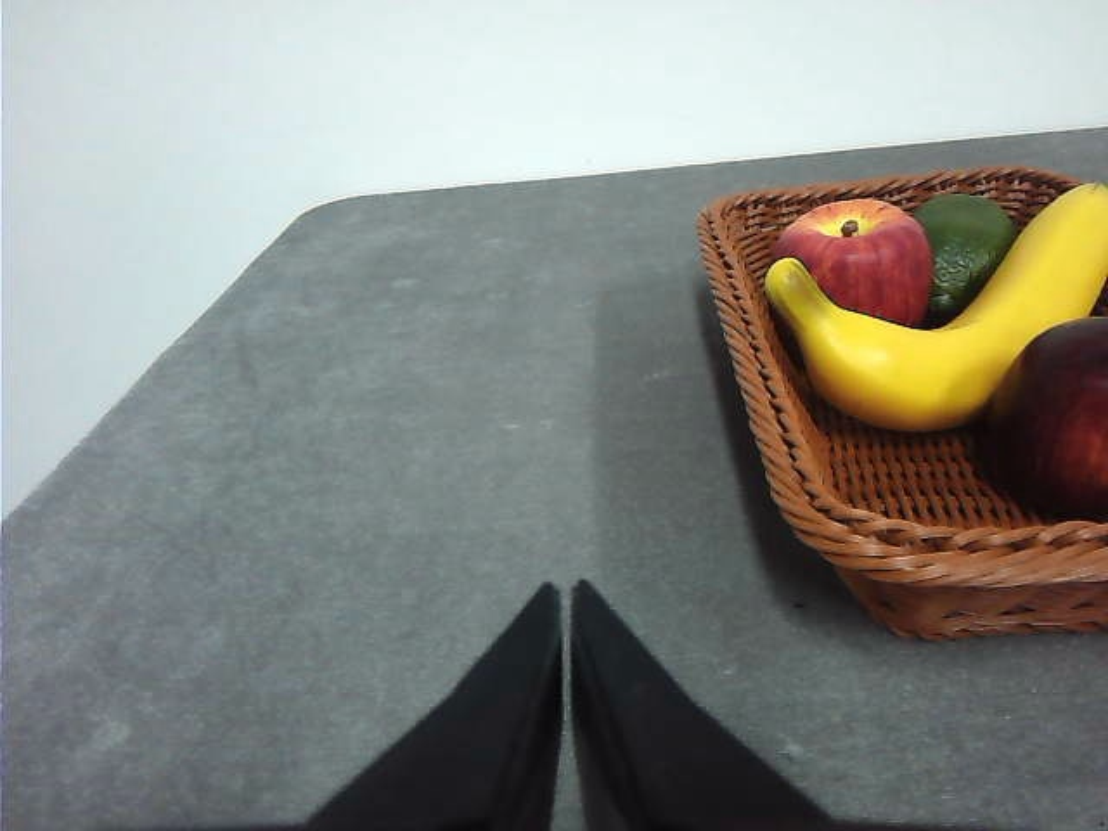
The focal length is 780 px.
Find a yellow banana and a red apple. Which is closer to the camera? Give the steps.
Yellow banana: pixel (887, 373), depth ≈ 29.2 cm
Red apple: pixel (863, 250), depth ≈ 32.5 cm
Comparison: 29.2 < 32.5
Closer: yellow banana
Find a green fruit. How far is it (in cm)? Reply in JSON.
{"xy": [972, 232], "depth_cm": 36.4}
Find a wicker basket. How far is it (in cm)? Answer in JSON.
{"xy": [937, 553], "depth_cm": 20.0}
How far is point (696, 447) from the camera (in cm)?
34.8
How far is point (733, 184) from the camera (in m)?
0.649
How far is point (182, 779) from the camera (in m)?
0.236
